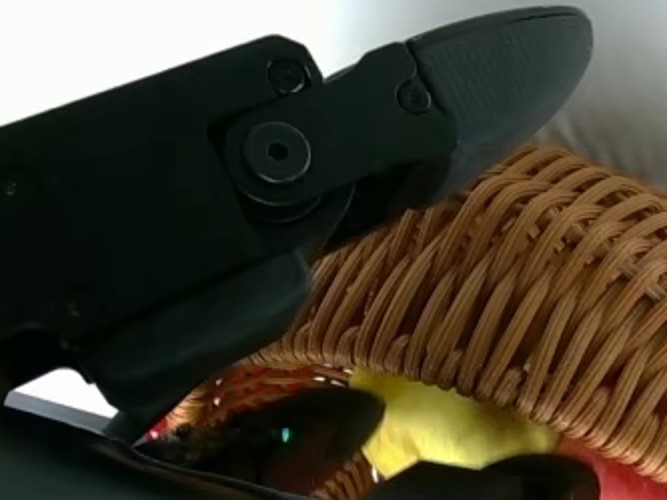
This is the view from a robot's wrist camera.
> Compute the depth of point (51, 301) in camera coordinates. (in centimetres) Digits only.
7.5
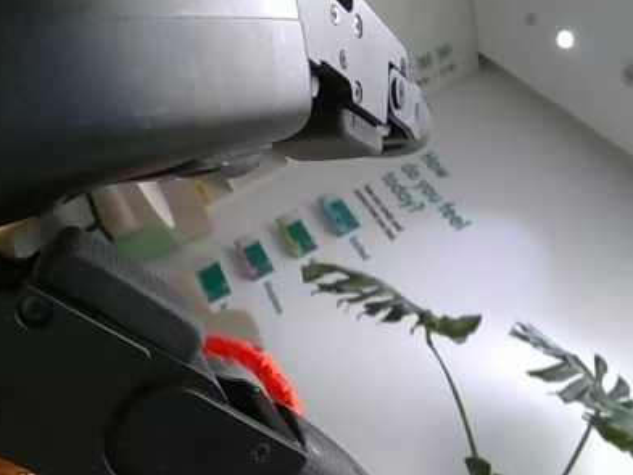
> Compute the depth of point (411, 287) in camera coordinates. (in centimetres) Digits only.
321.1
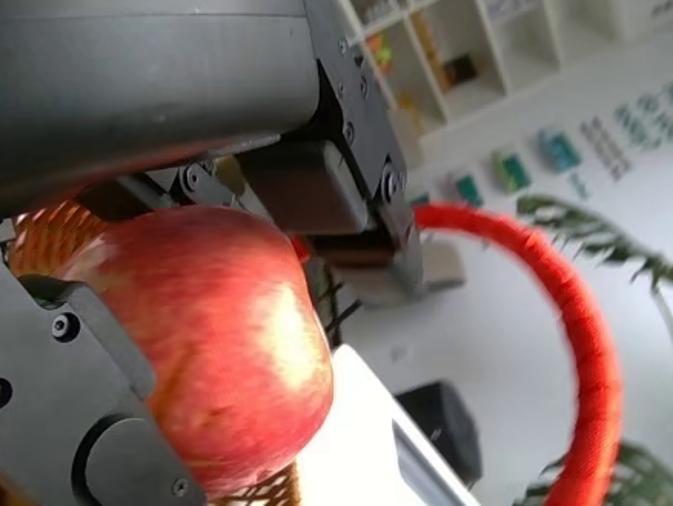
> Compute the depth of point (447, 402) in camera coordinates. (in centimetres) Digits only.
238.3
